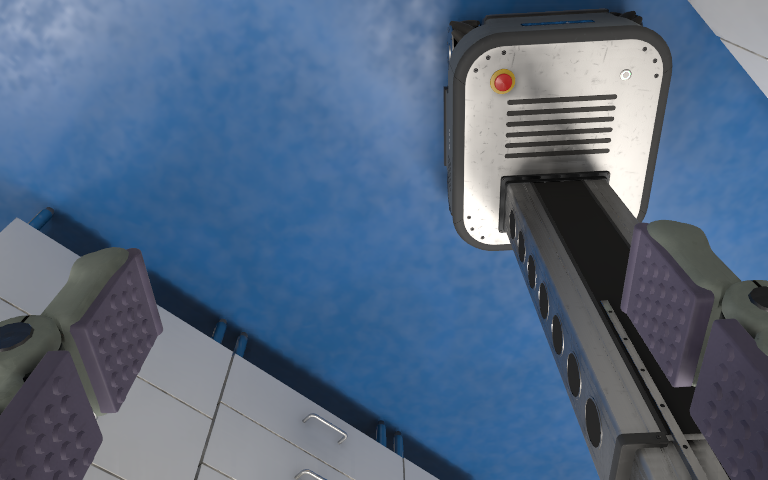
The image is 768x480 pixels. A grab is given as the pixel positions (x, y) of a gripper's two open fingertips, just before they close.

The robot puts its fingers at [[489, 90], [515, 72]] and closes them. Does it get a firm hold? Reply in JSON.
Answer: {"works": true}

